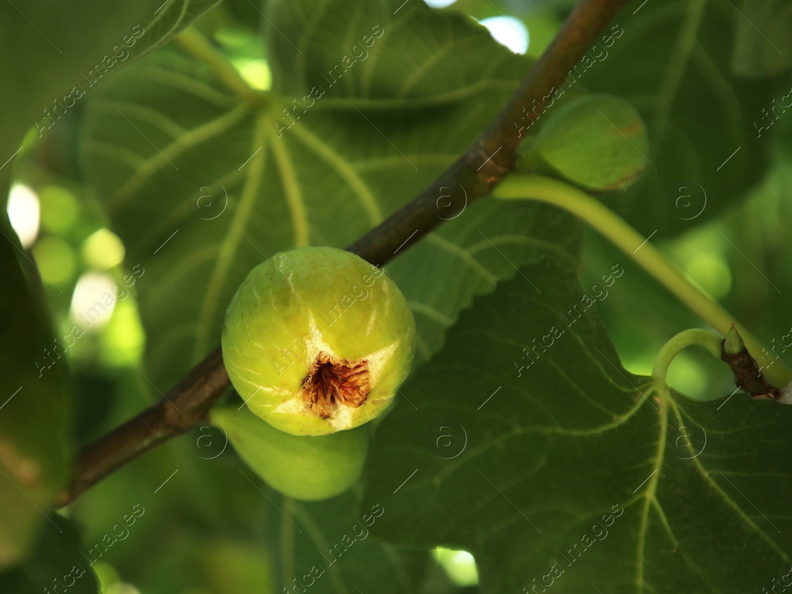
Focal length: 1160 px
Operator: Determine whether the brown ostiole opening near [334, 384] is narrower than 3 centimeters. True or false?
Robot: True
